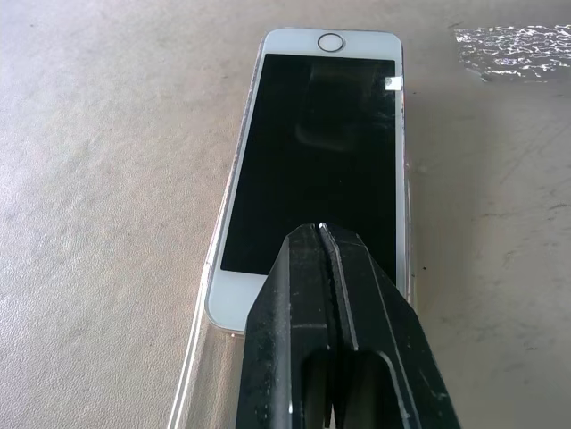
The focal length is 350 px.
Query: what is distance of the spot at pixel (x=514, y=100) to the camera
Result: approx. 147mm
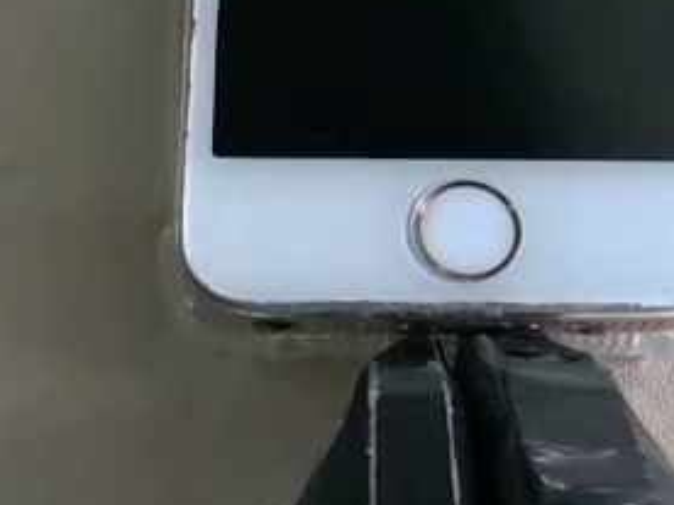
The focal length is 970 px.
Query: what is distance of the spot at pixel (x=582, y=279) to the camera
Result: approx. 96mm
